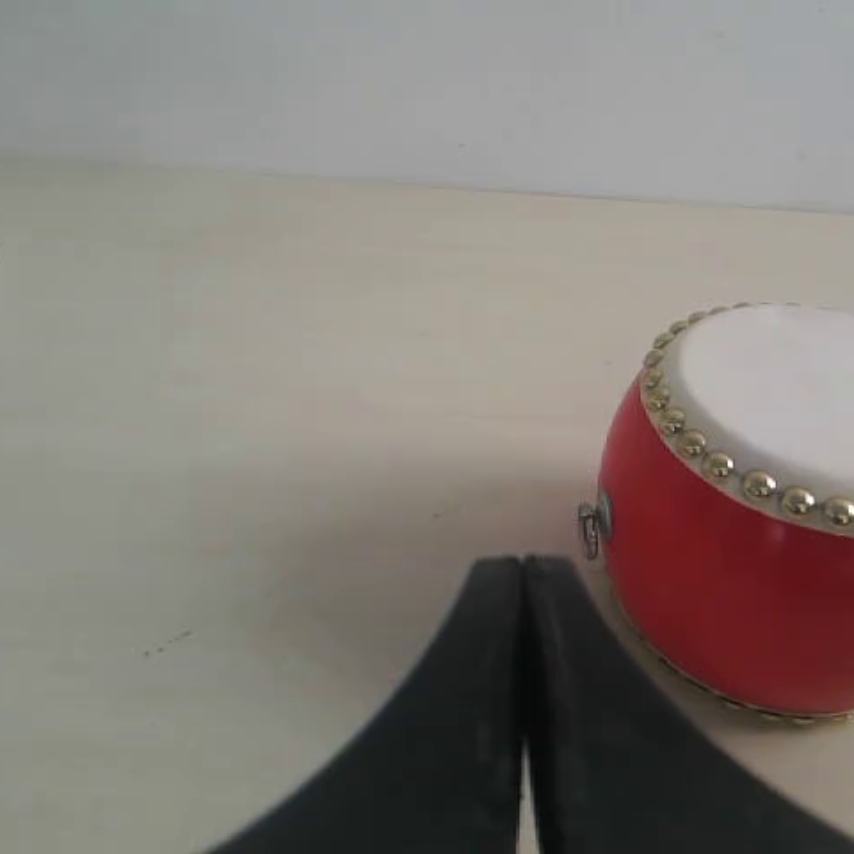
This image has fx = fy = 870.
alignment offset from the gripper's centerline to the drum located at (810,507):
right: 7.8 cm and down: 4.1 cm
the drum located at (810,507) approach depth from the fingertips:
10.8 cm
